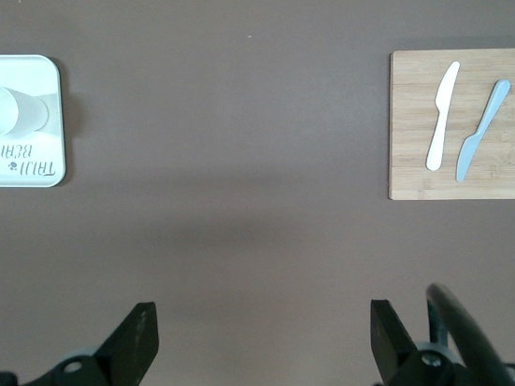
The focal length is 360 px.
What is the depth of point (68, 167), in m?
0.620
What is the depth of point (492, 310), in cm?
62.2
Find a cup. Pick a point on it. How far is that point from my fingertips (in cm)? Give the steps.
Where the fingertips would meet: pixel (263, 306), depth ≈ 16.4 cm
Cup: pixel (14, 112), depth ≈ 57.1 cm
Ahead = object depth - fingertip depth = 57.1 - 16.4 = 40.7 cm
Right of the fingertips ≈ -42.5 cm
Down from the fingertips ≈ -15.8 cm
Total distance = √(ahead² + right² + down²) = √(40.7² + (-42.5)² + (-15.8)²) = 60.9 cm
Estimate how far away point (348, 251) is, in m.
0.619
